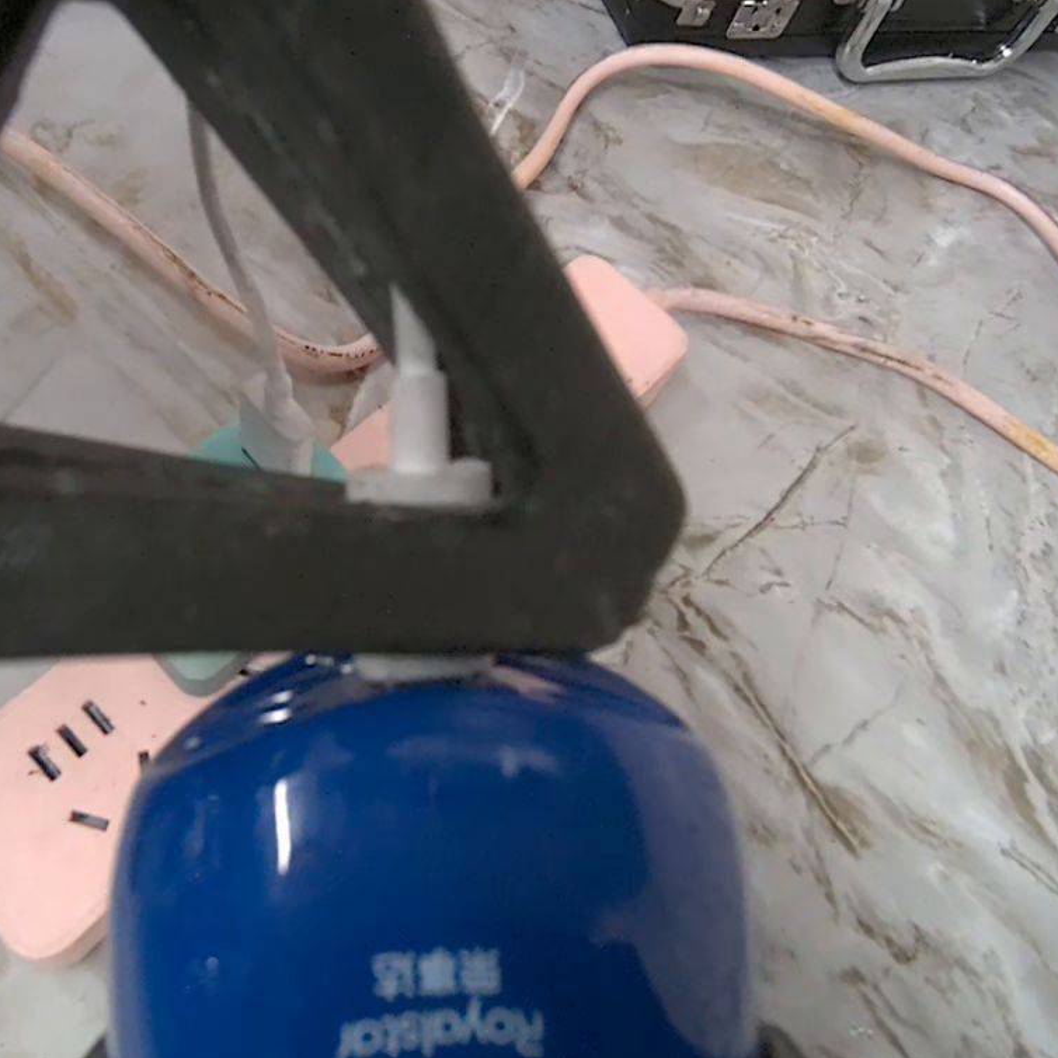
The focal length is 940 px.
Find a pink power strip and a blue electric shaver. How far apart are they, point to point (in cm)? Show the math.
Pink power strip: at (25, 829), depth ~ 18.0 cm
Blue electric shaver: at (425, 872), depth ~ 7.1 cm
Difference in the image plane ~ 8.3 cm
Depth difference = 18.0 - 7.1 = 10.9 cm
Straight-line distance = sqrt(difference in the image plane**2 + depth difference**2) = sqrt(8.3**2 + 10.9**2) = 13.7 cm
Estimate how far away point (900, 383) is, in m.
0.34
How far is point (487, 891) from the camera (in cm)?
7.1
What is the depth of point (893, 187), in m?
0.39
